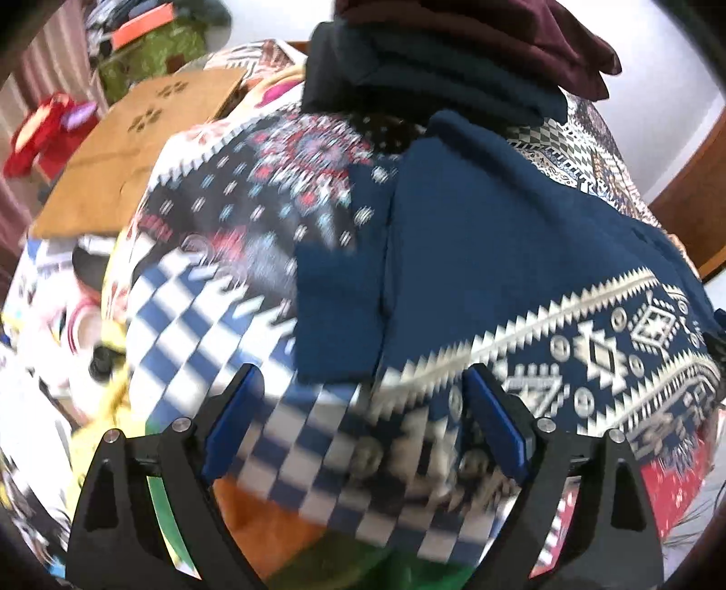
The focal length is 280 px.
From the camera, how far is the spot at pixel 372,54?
165 millimetres
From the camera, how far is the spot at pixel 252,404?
91 millimetres
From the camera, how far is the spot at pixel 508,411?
72 millimetres
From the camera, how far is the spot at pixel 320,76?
207 millimetres
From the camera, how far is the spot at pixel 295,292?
128 millimetres
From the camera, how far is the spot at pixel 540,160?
243 millimetres
